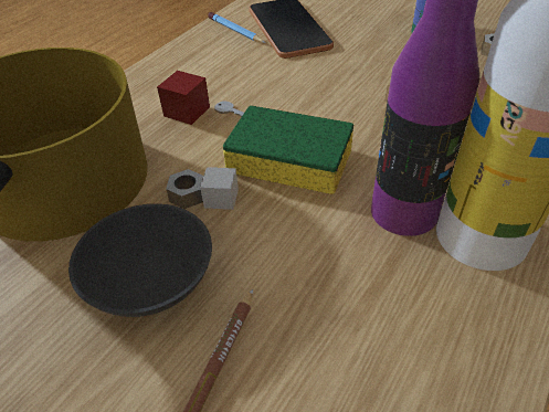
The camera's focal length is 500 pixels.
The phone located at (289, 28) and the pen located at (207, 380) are 20 in apart.
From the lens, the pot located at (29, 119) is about 21 in away.
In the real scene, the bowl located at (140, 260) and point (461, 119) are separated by 11 in, point to point.
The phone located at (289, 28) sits 27 in from the camera.
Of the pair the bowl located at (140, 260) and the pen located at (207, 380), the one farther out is the bowl.
